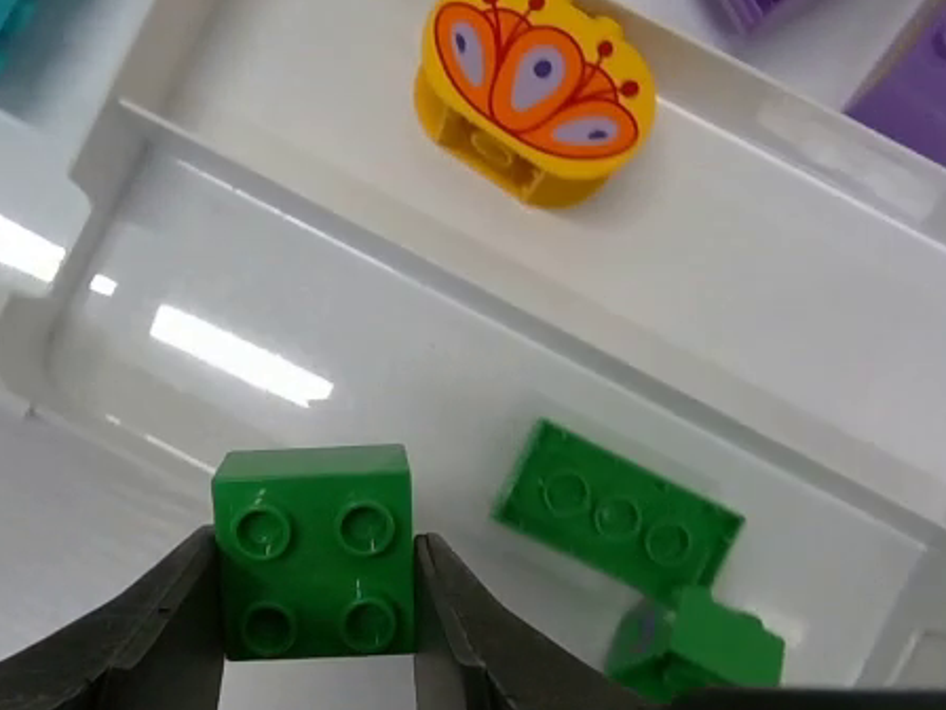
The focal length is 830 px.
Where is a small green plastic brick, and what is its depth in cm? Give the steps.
Pixel: (313, 522)
Edges: (310, 451), (319, 655)
Size in the image = √((319 - 310)² + (655 - 451)²) = 204 px
True size ≈ 3.3 cm
Depth = focal length × true size / size in the image = 830 × 3.3 / 204 = 13.4 cm
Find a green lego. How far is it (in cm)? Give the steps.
Pixel: (697, 645)
Edges: (608, 653), (769, 631)
Size in the image = √((769 - 608)² + (653 - 631)²) = 162 px
True size ≈ 4.3 cm
Depth = focal length × true size / size in the image = 830 × 4.3 / 162 = 22.0 cm
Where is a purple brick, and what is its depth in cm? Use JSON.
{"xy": [940, 100], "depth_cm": 22.0}
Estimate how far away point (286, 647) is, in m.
0.131
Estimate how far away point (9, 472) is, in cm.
24.7
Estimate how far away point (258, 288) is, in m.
0.240
